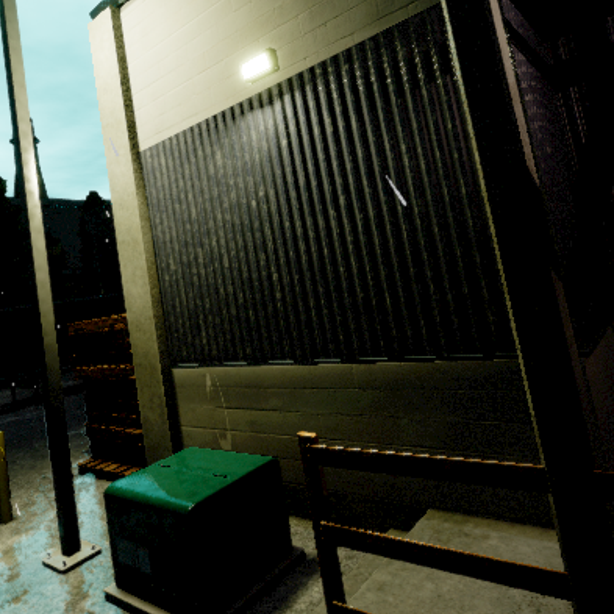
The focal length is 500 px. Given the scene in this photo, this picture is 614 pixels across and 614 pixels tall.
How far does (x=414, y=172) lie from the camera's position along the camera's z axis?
5.17 meters

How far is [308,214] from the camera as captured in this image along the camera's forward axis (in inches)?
235

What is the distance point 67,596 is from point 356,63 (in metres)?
6.56

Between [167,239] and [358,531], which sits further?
[167,239]

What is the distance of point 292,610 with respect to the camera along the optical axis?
498cm

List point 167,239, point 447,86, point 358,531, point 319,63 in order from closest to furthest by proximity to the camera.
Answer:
1. point 358,531
2. point 447,86
3. point 319,63
4. point 167,239

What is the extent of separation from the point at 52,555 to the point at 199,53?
6.86m

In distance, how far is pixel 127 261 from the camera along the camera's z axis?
7.85 m

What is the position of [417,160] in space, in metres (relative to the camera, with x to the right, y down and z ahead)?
(1.13, -1.53, 5.13)

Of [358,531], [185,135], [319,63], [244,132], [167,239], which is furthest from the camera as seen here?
[167,239]

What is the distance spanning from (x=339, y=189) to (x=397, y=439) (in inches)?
110

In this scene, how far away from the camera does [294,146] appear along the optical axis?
5940 millimetres

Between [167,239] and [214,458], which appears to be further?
[167,239]

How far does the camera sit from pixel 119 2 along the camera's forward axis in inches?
289

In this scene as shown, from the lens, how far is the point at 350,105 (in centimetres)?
544

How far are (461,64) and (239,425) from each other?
5.53 metres

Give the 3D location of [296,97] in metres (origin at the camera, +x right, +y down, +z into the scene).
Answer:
(-0.13, -2.57, 5.82)

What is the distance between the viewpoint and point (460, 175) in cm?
493

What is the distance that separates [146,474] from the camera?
562 centimetres

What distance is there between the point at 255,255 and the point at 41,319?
284cm

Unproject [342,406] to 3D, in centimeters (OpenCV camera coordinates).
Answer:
(39, 111, 612)

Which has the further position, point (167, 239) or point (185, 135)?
point (167, 239)

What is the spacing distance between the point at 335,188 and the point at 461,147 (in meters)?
1.45
